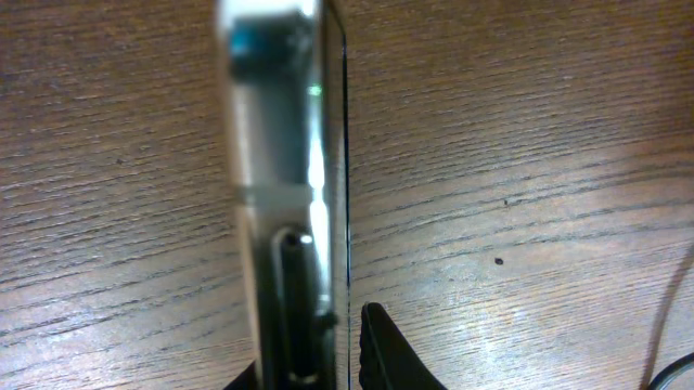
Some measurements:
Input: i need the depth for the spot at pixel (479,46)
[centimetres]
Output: 9.9cm
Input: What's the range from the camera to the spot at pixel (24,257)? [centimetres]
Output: 9.5cm
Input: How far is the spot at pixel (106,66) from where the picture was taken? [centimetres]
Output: 8.4cm
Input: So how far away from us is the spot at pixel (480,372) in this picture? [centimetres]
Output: 14.4cm
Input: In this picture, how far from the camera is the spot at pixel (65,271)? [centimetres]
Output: 9.9cm
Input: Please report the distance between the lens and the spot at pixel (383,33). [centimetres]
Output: 9.3cm
